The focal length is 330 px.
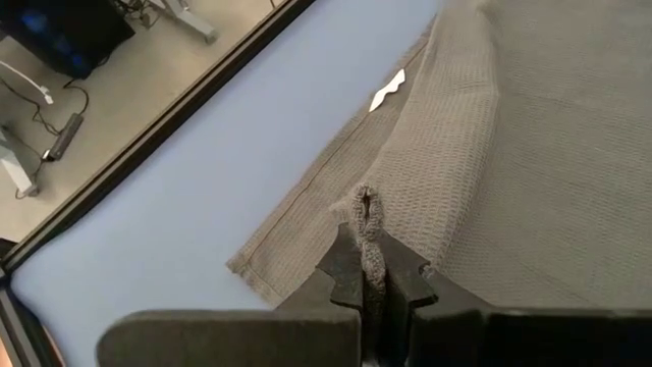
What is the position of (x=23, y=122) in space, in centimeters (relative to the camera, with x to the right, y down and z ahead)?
(-172.9, -36.6, 185.4)

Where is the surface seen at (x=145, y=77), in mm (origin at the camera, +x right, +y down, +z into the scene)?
(-1028, -612, 1834)

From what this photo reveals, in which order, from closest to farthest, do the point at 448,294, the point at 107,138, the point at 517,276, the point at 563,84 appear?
the point at 448,294 → the point at 517,276 → the point at 563,84 → the point at 107,138

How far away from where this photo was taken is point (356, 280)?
2.70 inches

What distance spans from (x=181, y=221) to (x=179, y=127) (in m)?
0.129

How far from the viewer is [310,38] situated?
422mm

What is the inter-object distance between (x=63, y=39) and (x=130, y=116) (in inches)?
23.54

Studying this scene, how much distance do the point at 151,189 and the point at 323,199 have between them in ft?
0.642

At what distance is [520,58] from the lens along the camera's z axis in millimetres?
337

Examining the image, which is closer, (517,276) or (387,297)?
(387,297)

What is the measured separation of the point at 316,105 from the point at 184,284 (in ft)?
0.737

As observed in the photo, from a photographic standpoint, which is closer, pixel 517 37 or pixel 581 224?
pixel 581 224

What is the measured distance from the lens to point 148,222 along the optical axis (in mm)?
339

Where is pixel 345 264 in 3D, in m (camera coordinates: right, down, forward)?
(0.004, 0.018, 0.075)

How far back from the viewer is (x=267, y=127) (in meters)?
0.367

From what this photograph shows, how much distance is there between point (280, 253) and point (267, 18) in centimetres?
32.1

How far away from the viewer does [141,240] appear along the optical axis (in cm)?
33.1

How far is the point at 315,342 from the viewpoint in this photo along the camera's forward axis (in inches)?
1.39

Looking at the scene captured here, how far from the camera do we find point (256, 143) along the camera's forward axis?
14.17 inches

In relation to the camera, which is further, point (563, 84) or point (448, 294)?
point (563, 84)

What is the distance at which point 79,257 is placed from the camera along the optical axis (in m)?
0.334

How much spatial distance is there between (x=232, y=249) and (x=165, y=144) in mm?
171

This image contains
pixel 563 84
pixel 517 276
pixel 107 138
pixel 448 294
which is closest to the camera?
pixel 448 294
